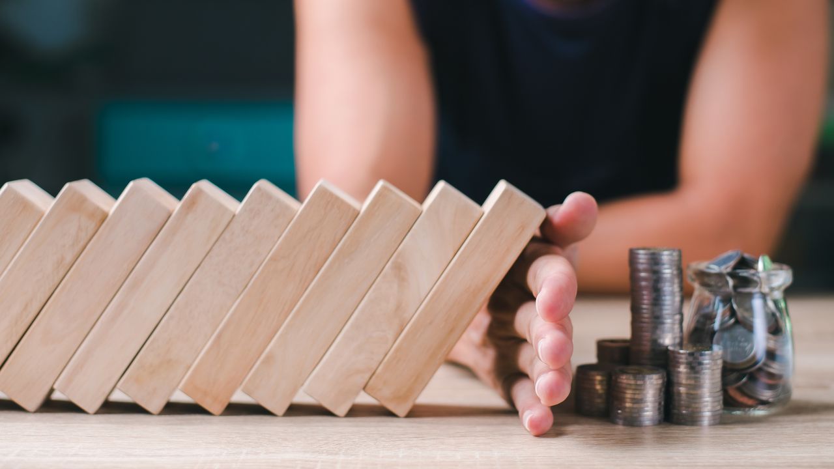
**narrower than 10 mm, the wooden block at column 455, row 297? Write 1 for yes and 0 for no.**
0

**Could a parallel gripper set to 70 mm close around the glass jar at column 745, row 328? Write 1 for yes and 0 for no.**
1

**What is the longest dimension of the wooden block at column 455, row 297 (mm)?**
Approx. 118 mm.

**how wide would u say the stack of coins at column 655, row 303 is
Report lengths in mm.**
Approx. 24 mm.

